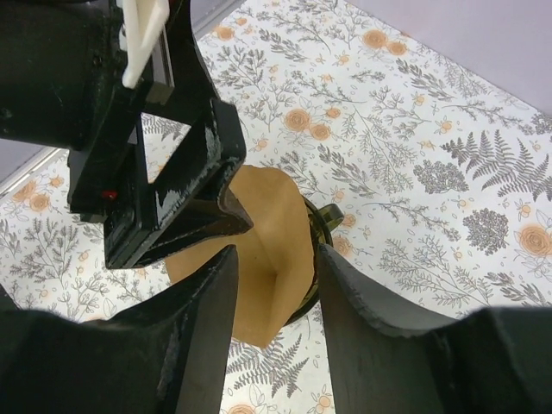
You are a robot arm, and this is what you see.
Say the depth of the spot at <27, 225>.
Roughly 49.0 centimetres
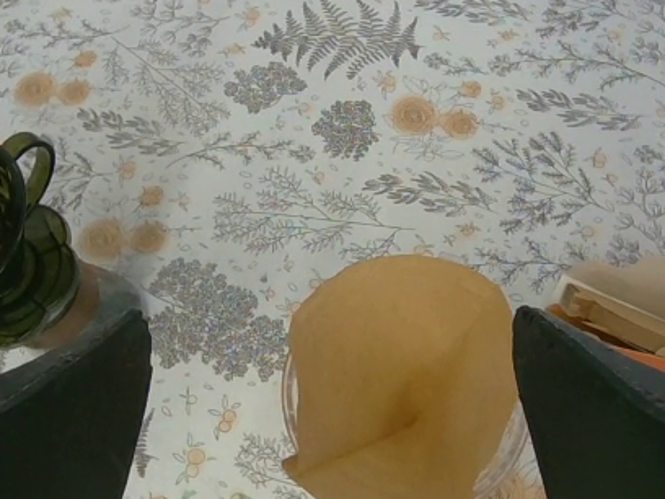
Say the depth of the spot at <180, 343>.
Roughly 50.0 centimetres
